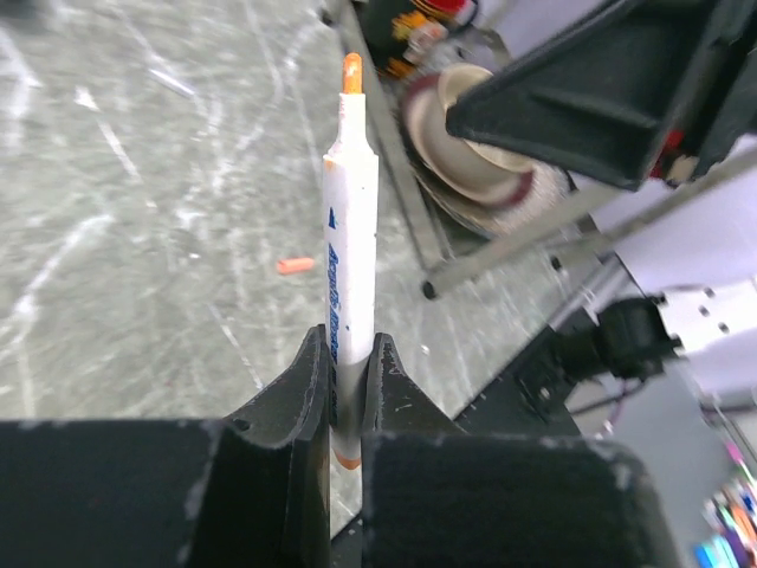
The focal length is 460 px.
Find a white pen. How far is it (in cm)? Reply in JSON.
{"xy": [350, 162], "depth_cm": 9.6}
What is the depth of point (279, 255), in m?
0.435
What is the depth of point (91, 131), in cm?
38.0
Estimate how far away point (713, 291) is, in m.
0.448
